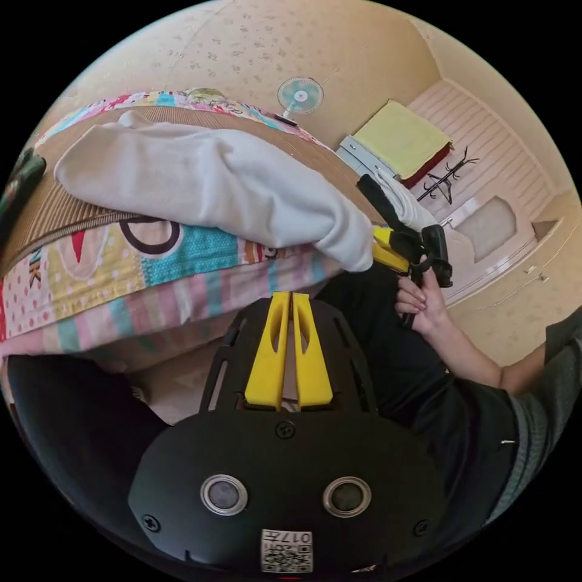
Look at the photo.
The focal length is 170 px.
Operator: closest to cam between the point at (410, 161) and the point at (344, 155)?
Robot: The point at (410, 161)
Operator: What depth would a depth sensor at the camera report for the point at (240, 256)? Answer in cm.
Robot: 24.3 cm
Operator: distance from camera to the point at (224, 165)? Answer in cm.
Robot: 19.6 cm
